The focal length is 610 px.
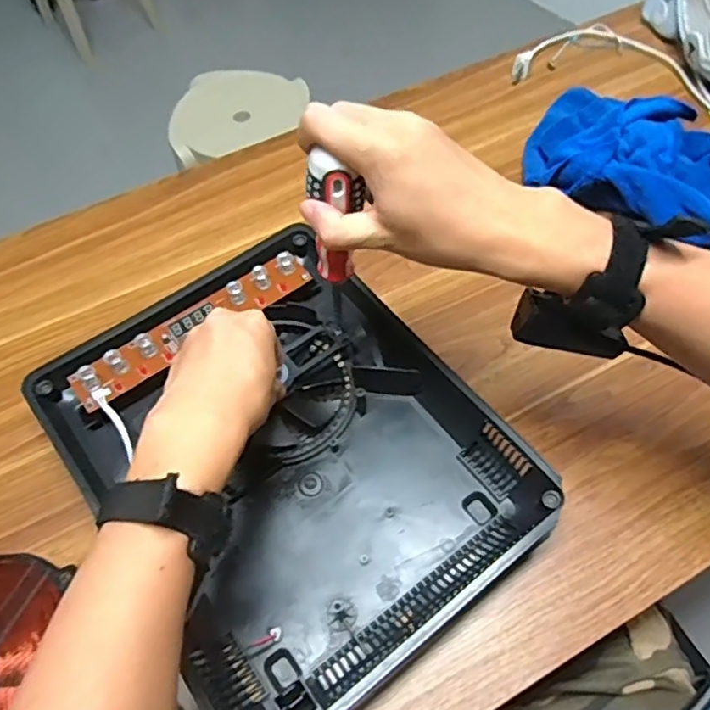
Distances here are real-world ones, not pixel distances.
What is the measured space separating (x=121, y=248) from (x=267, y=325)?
0.311 m

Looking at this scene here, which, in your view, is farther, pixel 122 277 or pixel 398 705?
pixel 122 277

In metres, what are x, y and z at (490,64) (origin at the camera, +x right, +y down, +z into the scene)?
(0.169, -0.359, 0.766)

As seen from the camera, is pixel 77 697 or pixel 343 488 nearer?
pixel 77 697

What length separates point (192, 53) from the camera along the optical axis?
2.224m

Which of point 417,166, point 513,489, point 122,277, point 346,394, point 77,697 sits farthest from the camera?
point 122,277

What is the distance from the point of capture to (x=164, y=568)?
28.8 centimetres

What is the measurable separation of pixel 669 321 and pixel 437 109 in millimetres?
479

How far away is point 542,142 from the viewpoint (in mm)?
658

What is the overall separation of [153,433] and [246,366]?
0.230ft

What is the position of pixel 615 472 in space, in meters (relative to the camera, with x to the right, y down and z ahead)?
(0.211, 0.095, 0.482)

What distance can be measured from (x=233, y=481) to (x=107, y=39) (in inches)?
82.09

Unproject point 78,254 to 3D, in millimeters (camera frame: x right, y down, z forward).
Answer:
(-281, -101, 644)

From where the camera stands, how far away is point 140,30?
6.929 ft

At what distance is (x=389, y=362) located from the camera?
525 millimetres

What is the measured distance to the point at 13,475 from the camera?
1.694 feet

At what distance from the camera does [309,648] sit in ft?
1.361

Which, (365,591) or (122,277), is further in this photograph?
(122,277)

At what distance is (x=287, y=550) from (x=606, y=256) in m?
0.301

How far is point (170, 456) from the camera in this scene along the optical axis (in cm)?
32.2

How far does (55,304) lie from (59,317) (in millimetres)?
18

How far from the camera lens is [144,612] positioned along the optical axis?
0.273 m

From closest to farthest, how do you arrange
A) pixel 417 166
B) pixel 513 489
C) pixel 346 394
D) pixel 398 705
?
pixel 417 166 → pixel 398 705 → pixel 513 489 → pixel 346 394
